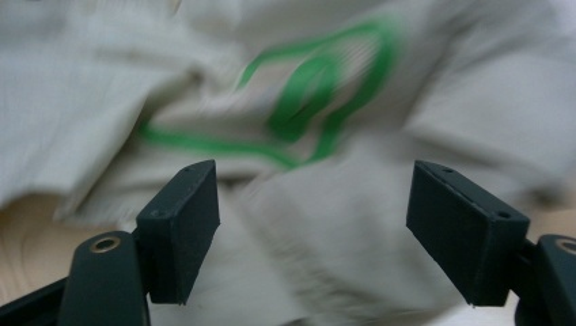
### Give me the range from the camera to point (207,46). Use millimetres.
197mm.

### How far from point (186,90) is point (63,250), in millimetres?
105mm.

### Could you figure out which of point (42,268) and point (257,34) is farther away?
Point (257,34).

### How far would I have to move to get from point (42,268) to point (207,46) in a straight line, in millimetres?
151mm.

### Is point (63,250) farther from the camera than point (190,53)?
No.

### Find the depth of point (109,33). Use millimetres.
200mm.

